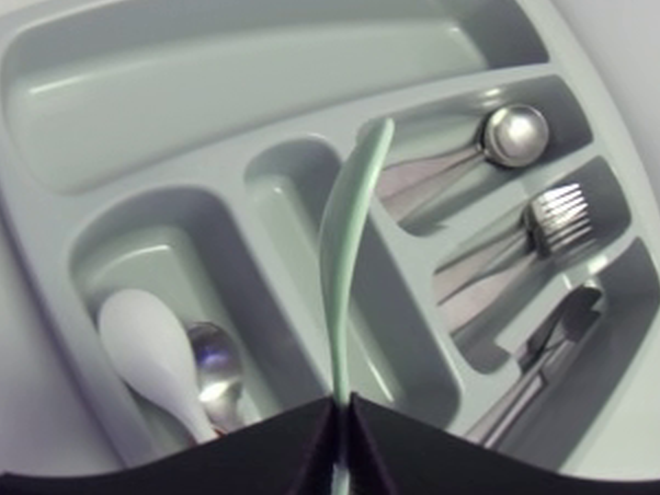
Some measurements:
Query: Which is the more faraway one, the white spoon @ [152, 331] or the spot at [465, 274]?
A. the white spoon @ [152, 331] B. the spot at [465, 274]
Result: B
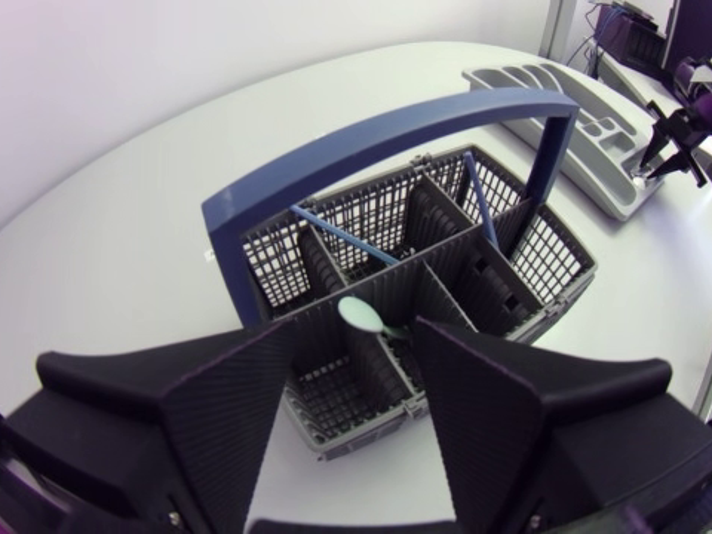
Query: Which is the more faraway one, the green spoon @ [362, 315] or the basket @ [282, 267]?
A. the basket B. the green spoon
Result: A
